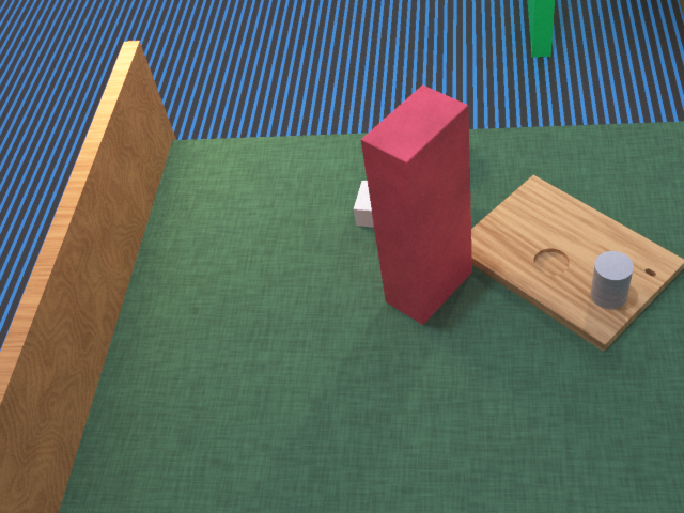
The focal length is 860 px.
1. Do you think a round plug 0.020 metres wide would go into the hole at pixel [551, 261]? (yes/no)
Yes
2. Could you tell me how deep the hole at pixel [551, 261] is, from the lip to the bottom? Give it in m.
0.007 metres
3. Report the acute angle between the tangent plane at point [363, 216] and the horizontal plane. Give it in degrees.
90°
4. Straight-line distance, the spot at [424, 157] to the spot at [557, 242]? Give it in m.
0.272 metres
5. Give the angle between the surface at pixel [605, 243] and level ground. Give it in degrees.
0°
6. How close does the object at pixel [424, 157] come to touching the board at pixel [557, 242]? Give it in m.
0.008 metres
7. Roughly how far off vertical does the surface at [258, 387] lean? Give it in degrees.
90°
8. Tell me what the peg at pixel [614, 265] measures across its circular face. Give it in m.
0.038 metres
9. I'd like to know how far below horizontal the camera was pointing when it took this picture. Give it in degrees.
50°
